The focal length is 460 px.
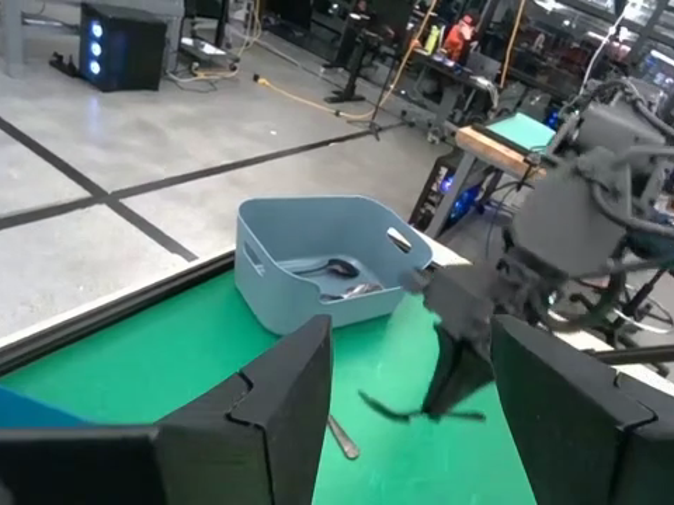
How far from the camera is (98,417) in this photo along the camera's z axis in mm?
447

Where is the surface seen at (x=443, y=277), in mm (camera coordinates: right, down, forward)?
(79, 18, 331)

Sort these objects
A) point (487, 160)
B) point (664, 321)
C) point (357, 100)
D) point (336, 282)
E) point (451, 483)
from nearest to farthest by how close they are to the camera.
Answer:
1. point (451, 483)
2. point (336, 282)
3. point (487, 160)
4. point (664, 321)
5. point (357, 100)

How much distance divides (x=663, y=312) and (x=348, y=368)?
113.80 inches

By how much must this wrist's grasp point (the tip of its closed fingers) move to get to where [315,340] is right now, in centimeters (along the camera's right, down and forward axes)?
(-2.3, -0.3, -1.9)

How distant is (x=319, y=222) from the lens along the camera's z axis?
73.7 centimetres

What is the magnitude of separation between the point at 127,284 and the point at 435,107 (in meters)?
3.648

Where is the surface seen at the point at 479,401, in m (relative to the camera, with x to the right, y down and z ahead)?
(0.198, 0.208, 0.616)

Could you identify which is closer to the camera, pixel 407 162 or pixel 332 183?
pixel 332 183

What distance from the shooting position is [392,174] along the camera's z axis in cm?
342.5

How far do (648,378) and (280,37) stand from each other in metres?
5.696

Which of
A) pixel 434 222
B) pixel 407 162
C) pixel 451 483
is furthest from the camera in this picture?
pixel 407 162

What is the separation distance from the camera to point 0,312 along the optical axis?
148.5 cm

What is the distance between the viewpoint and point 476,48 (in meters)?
3.592

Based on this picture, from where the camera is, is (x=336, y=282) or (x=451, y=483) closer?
(x=451, y=483)

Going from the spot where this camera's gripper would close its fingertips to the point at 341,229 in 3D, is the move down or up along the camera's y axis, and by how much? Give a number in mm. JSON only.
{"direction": "up", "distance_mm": 59}

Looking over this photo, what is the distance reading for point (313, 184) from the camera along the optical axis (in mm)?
2884

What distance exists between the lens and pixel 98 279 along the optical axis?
170.9 cm

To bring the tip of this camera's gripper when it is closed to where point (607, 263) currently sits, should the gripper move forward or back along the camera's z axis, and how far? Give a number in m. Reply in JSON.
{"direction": "forward", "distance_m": 0.148}

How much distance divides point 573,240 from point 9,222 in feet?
6.856

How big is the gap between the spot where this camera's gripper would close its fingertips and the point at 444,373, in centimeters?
26.7

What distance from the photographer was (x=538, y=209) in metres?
0.272

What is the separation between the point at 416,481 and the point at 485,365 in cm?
21.9

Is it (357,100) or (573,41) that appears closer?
(573,41)

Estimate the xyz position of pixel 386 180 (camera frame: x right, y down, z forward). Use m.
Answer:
(0.366, -0.524, 3.293)

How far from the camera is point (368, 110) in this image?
4622 millimetres

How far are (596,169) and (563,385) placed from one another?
23.1 cm
